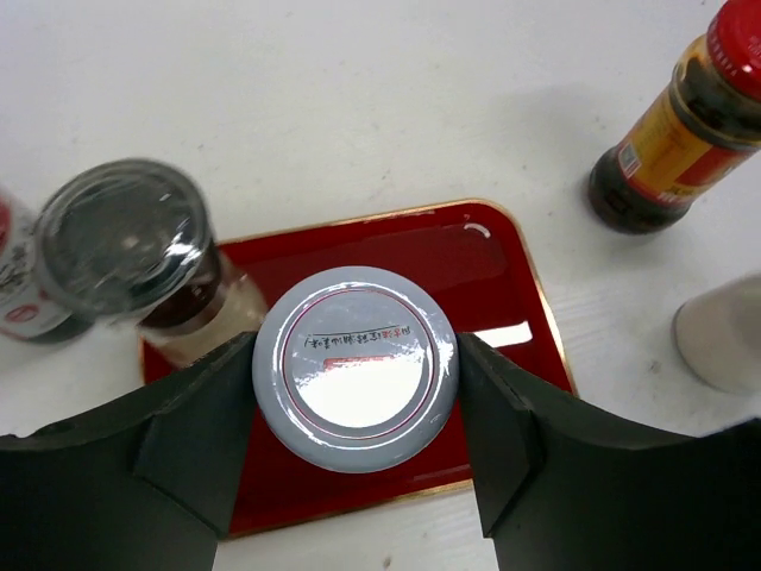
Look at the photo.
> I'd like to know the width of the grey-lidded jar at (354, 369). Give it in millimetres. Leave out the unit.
60
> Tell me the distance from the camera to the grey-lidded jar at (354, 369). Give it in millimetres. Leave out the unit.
134
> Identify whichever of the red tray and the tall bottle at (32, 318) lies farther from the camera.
red tray
